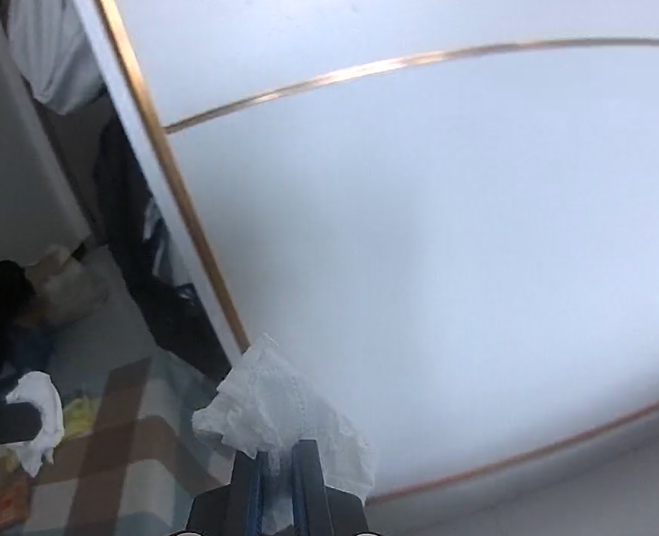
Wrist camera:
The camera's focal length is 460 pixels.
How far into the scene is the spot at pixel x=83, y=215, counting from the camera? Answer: 258.4 centimeters
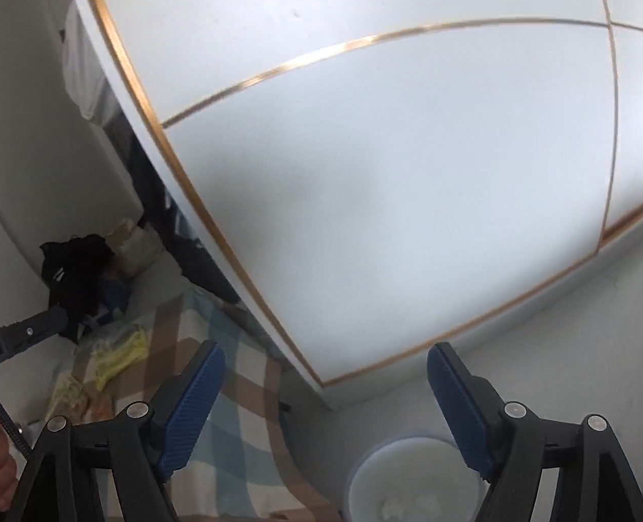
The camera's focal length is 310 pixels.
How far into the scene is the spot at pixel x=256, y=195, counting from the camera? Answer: 37.1 centimeters
